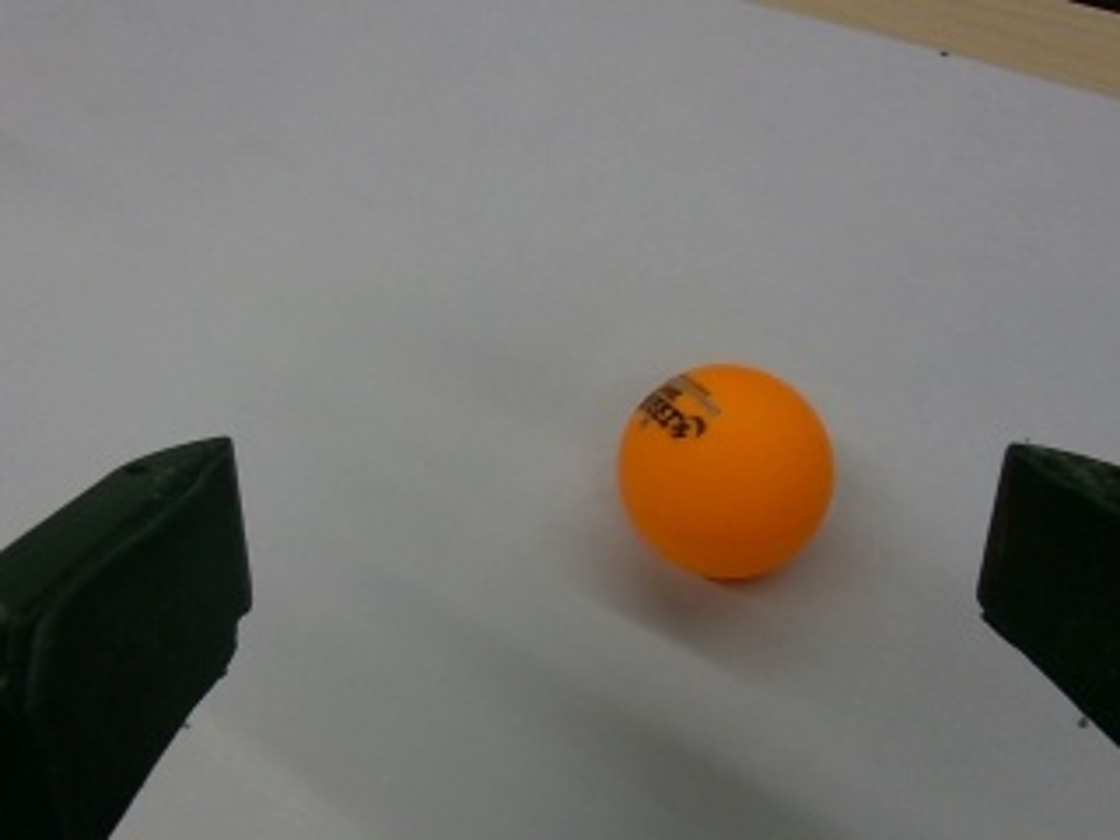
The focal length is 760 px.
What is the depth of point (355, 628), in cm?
15.1
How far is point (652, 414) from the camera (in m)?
0.136
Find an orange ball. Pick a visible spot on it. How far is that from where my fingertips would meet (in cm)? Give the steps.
Where the fingertips would meet: at (608, 463), depth ≈ 11.2 cm
Orange ball: at (726, 474), depth ≈ 12.7 cm
Ahead = object depth - fingertip depth = 12.7 - 11.2 = 1.5 cm
Right of the fingertips ≈ 2.1 cm
Down from the fingertips ≈ 0.3 cm
Distance = √(ahead² + right² + down²) = √(1.5² + 2.1² + 0.3²) = 2.6 cm
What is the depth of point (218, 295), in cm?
19.7
